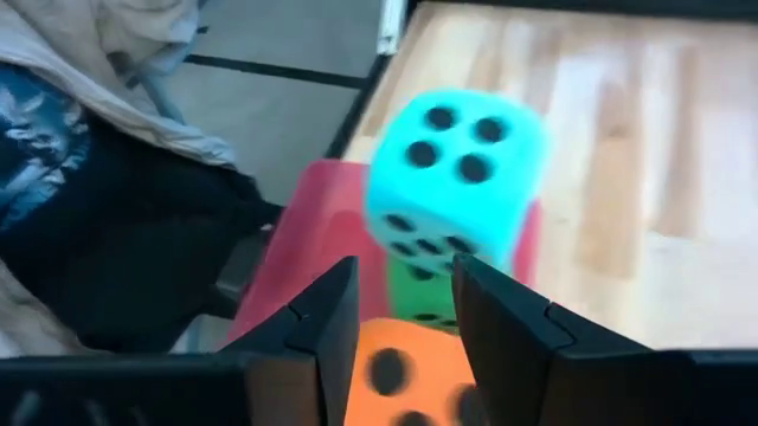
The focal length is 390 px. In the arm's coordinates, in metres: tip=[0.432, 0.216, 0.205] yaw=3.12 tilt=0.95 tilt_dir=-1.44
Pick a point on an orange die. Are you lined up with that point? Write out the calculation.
Orange die: at (408, 379)
Where the gripper would land, going straight down: (430, 324)
Offset right in the image ~ -0.010 m
Offset up in the image ~ -0.019 m
Image right, in the arm's axes = (cos(yaw), sin(yaw)) = (cos(3.12), sin(3.12)) = (-1.000, 0.022)
Image up, in the arm's axes = (-sin(yaw), cos(yaw)) = (-0.022, -1.000)
Move = offset right * image right + offset up * image up = -0.010 * (-1.000, 0.022) + (-0.019) * (-0.022, -1.000) = (0.010, 0.019) m
Target = tip + move = (0.432, 0.216) + (0.010, 0.019) = (0.442, 0.235) m
Distance to move = sqrt(0.010**2 + 0.019**2) = 0.021 m
Lined up (within 0.02 m)? 0.021 >= 0.02, so no
